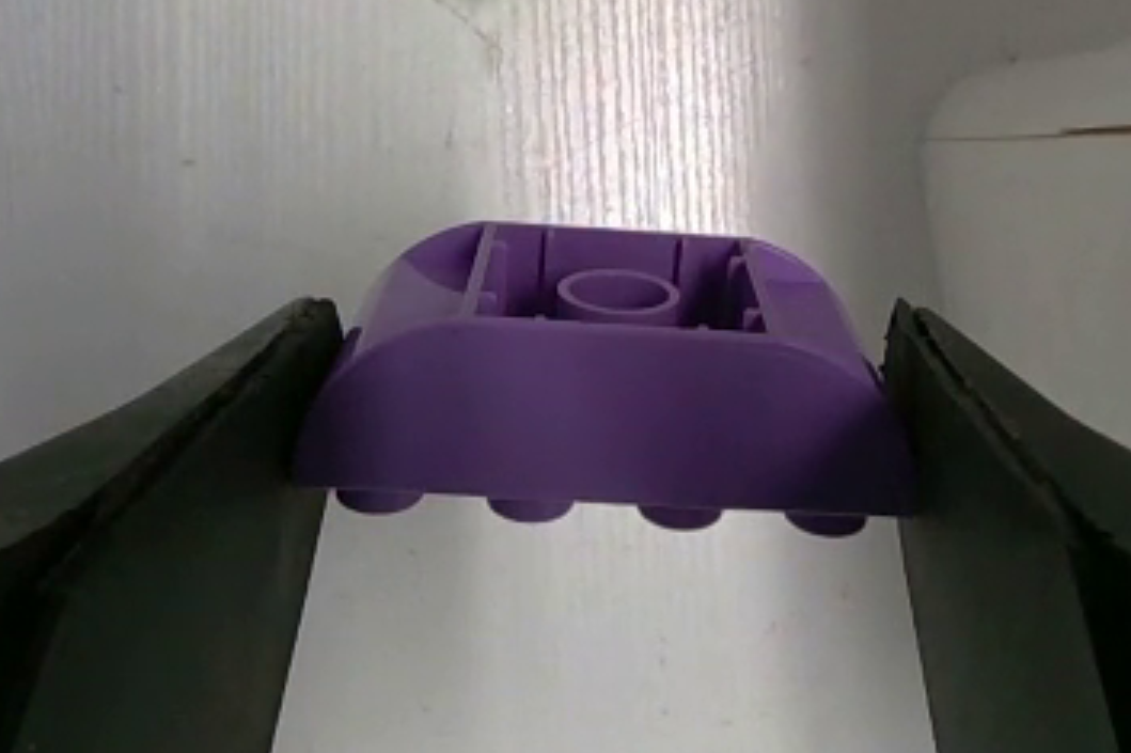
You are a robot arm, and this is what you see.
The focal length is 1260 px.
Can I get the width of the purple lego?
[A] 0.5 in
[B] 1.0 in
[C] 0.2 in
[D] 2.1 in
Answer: [D] 2.1 in
